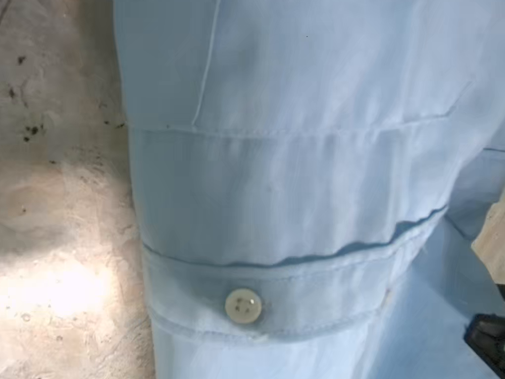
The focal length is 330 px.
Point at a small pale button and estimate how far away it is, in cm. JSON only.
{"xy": [243, 304], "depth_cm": 11.3}
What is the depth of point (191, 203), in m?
0.10
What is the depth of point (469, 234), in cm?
21.6
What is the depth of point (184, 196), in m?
0.10
